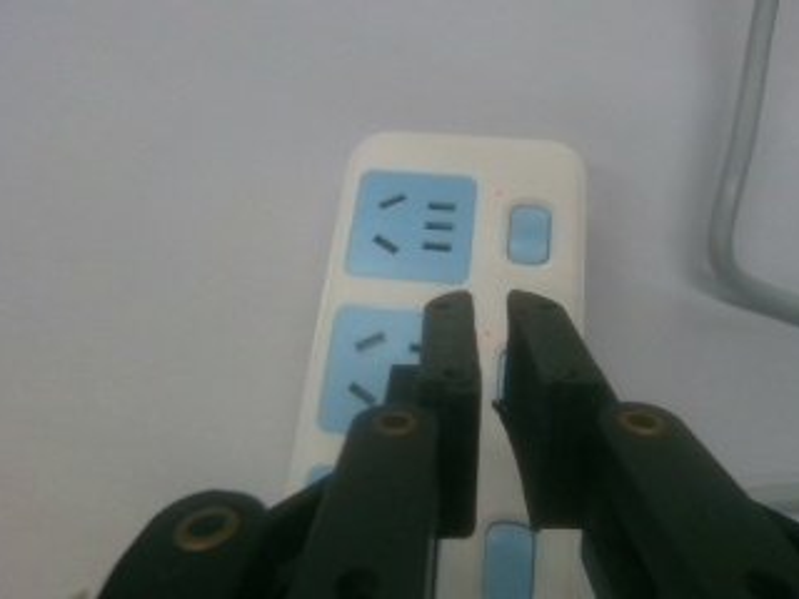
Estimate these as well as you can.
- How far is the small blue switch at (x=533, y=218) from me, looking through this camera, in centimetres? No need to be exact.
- About 15 centimetres.
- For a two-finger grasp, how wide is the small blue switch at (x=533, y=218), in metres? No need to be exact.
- I'd say 0.01 metres.
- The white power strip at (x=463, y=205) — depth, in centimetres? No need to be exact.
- That's 15 centimetres.
